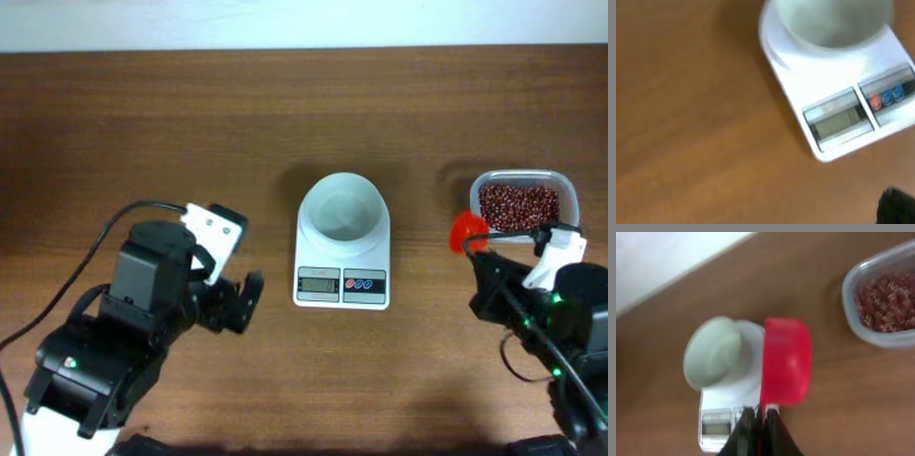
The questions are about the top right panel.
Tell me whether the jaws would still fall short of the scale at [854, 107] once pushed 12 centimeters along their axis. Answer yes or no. Yes.
